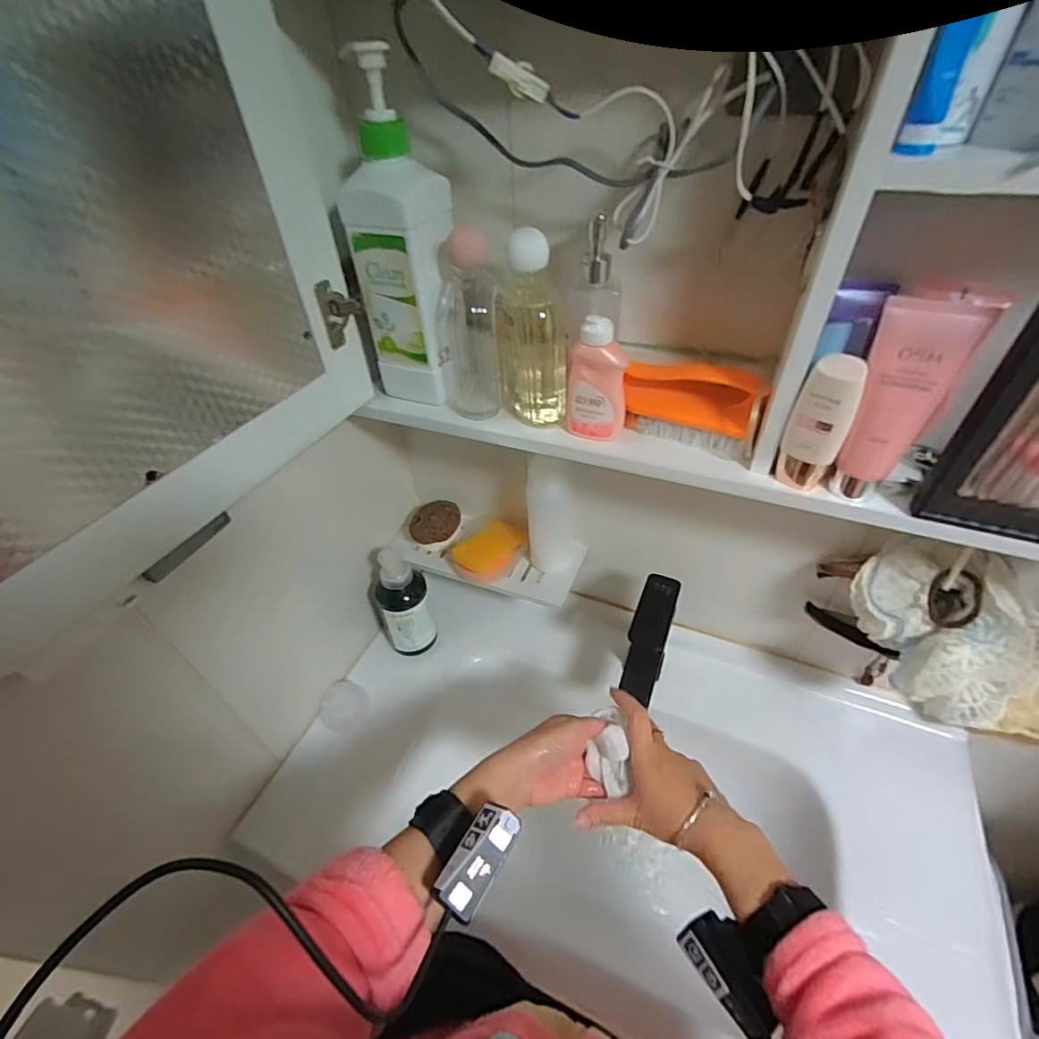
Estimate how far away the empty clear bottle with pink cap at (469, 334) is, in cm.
50.2
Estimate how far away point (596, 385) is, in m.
0.446
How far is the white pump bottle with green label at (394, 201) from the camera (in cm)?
47.9
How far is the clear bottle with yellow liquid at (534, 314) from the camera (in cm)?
47.4
